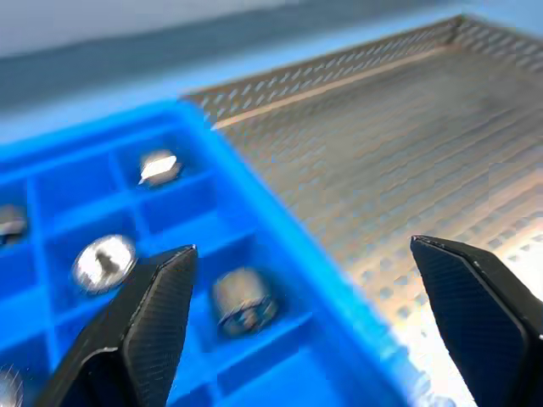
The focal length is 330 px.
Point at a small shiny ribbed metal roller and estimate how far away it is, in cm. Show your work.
Pixel: (246, 304)
Edge pixels: (226, 274), (257, 330)
Size in pixels = sqrt((257 - 226)^2 + (330 - 274)^2) = 64 px
Physical size: about 3.2 cm
Distance from the camera = focal length * physical size / size in pixels = 330 * 3.2 / 64 = 16.5 cm
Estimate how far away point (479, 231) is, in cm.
25.6
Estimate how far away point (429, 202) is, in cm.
27.6
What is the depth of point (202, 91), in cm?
31.5
